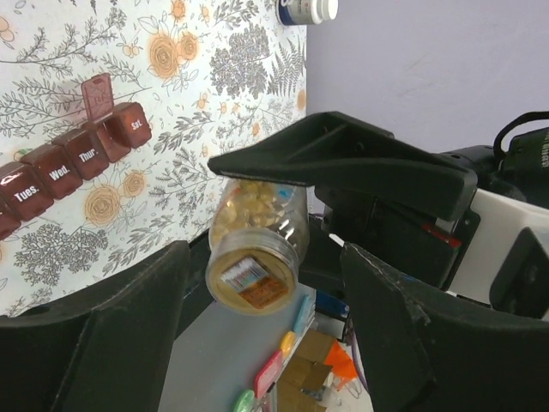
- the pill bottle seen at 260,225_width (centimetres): 4.6
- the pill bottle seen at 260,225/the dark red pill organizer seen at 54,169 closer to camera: pill bottle
